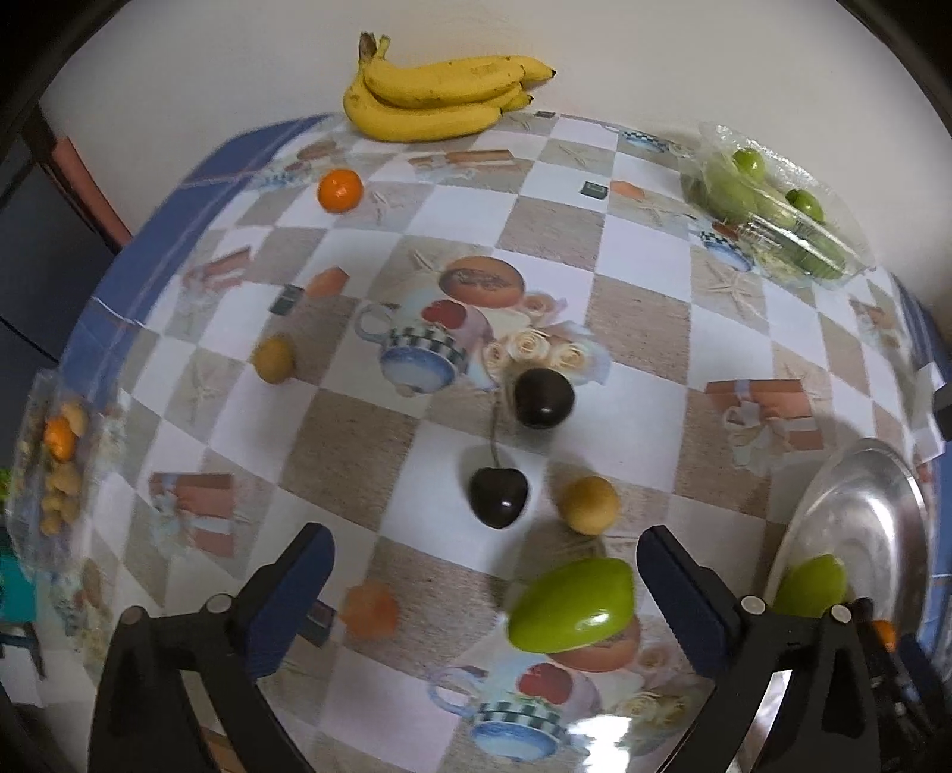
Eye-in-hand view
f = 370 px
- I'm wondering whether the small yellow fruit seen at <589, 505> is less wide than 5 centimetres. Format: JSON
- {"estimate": true}
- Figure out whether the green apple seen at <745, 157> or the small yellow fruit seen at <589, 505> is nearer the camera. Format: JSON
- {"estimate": "small yellow fruit"}
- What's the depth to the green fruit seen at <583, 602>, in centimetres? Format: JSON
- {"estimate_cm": 12.2}
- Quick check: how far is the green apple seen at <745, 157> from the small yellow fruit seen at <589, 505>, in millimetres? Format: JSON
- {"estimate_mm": 356}
